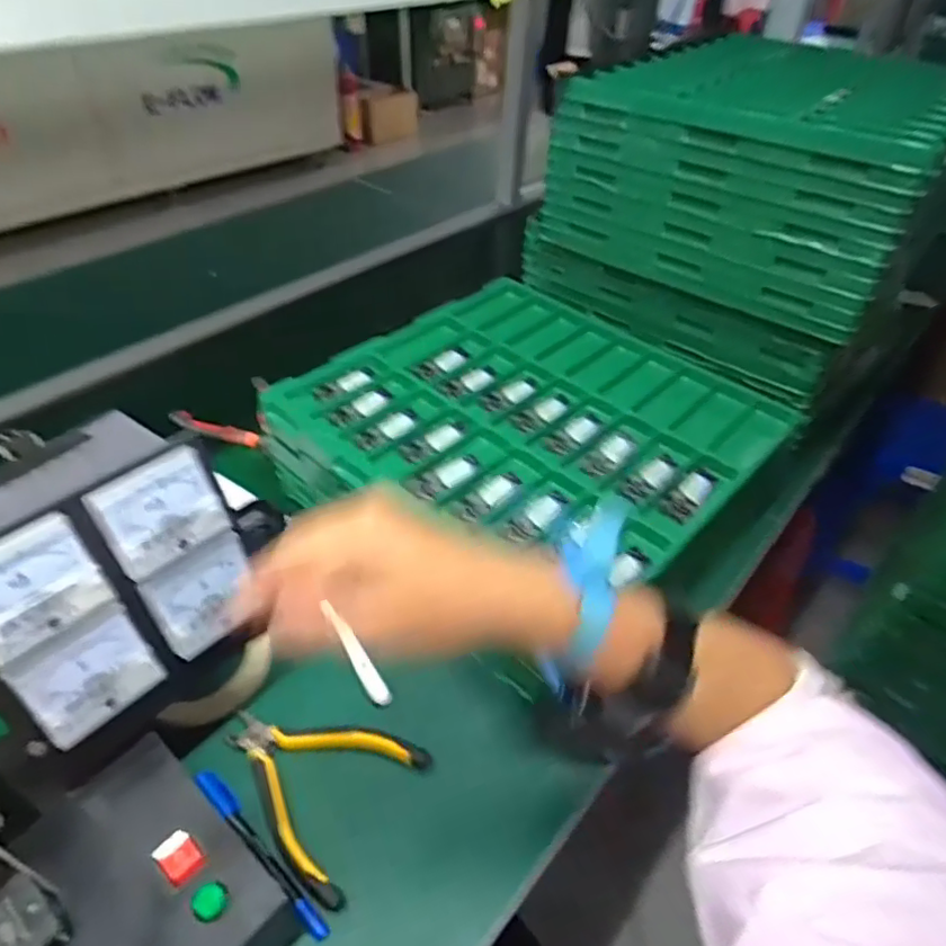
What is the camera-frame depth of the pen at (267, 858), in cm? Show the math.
Edges: (201, 771), (325, 937)
True span parallel to the image plane ~ 13.6 cm
Span in the image = sqrt((325 - 201)**2 + (937 - 771)**2) = 207 px
Focal length ~ 640 px
Depth = focal length * true span / span in the image = 640 * 13.6 / 207 = 42.0 cm
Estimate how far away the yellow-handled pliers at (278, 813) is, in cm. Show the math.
Edges: (242, 712), (338, 911)
True span parallel to the image plane ~ 15.7 cm
Span in the image = sqrt((338 - 242)**2 + (911 - 712)**2) = 221 px
Depth = focal length * true span / span in the image = 640 * 15.7 / 221 = 45.5 cm
